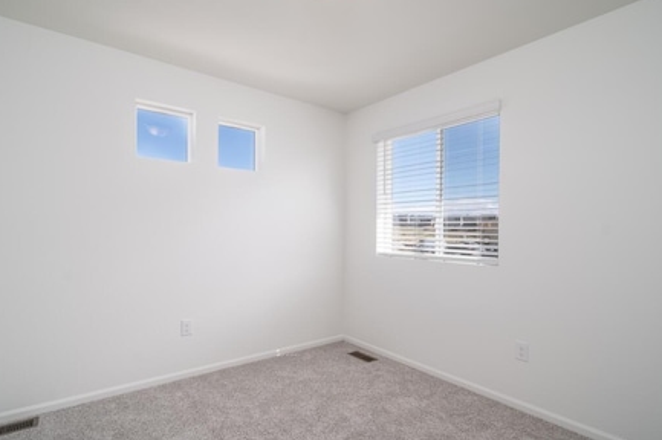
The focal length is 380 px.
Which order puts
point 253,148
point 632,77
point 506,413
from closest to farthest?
point 632,77 → point 506,413 → point 253,148

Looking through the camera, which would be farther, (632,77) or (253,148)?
(253,148)

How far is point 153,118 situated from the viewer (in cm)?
307

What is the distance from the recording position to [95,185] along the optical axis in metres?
2.74

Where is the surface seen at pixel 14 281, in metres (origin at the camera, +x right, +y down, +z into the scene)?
(-2.03, 0.39, 2.46)

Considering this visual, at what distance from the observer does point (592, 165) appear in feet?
7.60

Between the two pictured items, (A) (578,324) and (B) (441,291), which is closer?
(A) (578,324)

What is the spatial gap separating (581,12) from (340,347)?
3.42 meters

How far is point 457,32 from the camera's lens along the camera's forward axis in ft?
8.13

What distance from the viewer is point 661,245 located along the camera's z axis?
2052 mm

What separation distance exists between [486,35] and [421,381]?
8.73 ft

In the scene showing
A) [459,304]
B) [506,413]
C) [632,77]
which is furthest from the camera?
[459,304]

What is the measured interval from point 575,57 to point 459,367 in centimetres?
239

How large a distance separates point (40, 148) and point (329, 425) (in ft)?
8.61

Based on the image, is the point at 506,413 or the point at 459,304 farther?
the point at 459,304

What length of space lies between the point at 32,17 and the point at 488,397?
4.05 metres

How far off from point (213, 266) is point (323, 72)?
6.28ft

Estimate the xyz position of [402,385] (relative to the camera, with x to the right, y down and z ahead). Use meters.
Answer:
(0.57, 1.31, 3.03)

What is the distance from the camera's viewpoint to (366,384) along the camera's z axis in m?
3.05

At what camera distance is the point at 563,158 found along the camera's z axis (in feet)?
8.04

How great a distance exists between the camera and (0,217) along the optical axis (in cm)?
242

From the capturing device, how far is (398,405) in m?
2.70

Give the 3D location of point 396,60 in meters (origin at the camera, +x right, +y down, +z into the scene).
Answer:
(0.52, -1.25, 2.90)
